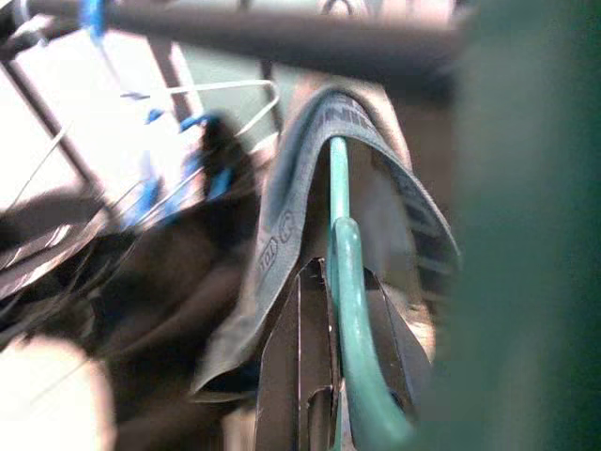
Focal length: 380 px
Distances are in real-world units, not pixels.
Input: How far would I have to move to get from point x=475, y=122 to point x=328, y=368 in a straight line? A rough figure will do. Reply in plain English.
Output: Approximately 5cm.
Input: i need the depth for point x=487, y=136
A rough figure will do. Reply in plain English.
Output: It's 6cm away.
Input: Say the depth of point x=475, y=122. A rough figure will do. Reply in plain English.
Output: Roughly 6cm.
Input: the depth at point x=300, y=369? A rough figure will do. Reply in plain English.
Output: 6cm or so.
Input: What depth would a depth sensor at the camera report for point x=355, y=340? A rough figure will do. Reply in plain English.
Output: Around 7cm.
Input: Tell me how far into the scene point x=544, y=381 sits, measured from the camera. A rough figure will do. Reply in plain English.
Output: That's 5cm.
